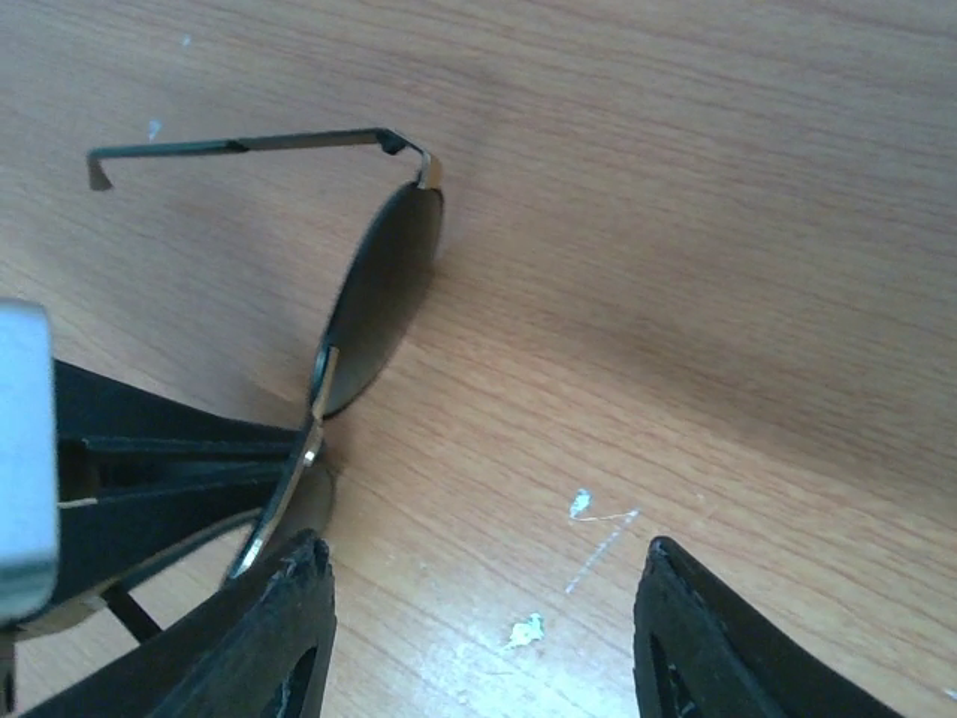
Operator: What three-part shift, in the hand's frame, reaches the sunglasses at (382, 286), in m?
Robot: Left: 0.025 m, up: 0.024 m and forward: 0.060 m
